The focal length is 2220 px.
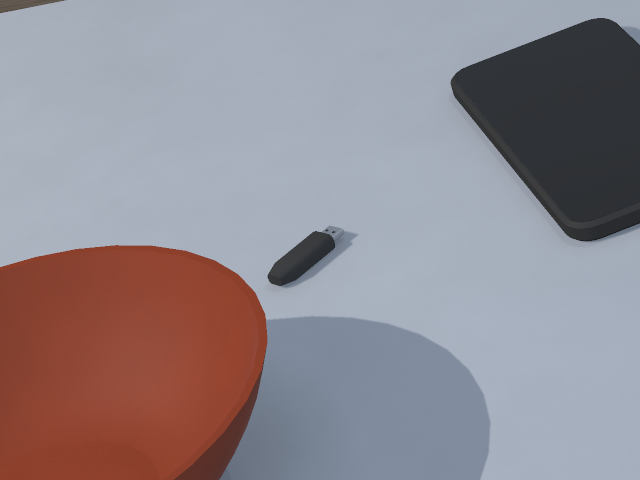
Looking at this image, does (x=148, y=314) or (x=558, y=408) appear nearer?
(x=558, y=408)

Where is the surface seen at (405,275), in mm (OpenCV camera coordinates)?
(31, 13, 798)

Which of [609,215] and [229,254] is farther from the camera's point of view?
[229,254]

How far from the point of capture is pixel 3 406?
77.3 cm

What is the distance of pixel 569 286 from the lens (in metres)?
0.762

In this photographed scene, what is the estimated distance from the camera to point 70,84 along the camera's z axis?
1.022m

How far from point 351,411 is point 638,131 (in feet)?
0.554

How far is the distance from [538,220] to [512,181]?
0.109ft

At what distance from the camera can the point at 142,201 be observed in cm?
90.4

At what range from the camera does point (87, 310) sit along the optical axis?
2.540 ft

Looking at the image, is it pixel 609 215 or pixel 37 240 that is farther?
pixel 37 240

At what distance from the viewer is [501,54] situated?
906 mm

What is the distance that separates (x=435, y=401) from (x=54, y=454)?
133 millimetres

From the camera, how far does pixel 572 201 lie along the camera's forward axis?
0.792 m

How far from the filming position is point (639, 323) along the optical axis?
731 millimetres

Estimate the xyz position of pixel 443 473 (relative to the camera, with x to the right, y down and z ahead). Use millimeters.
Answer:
(39, 73, 692)

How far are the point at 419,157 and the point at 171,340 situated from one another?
6.27 inches
